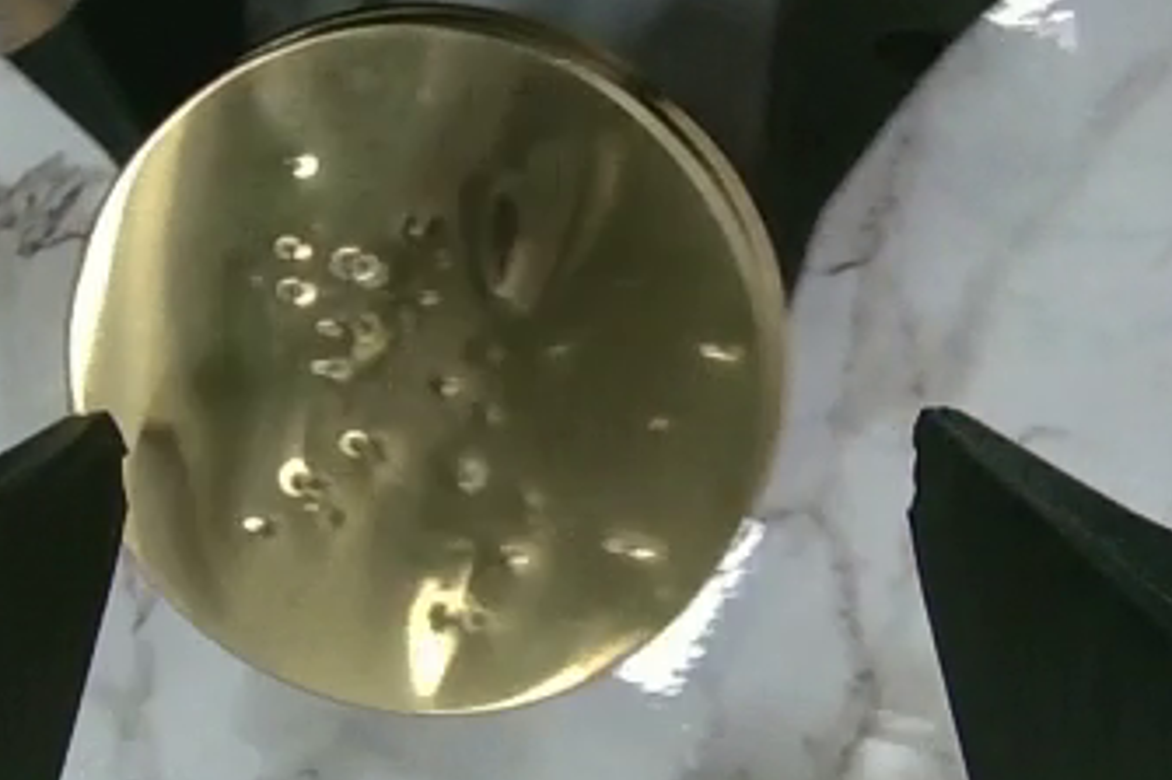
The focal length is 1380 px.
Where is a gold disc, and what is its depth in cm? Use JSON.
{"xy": [428, 341], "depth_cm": 15.4}
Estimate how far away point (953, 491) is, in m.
0.132
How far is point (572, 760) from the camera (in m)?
0.235
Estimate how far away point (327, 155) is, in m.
0.152
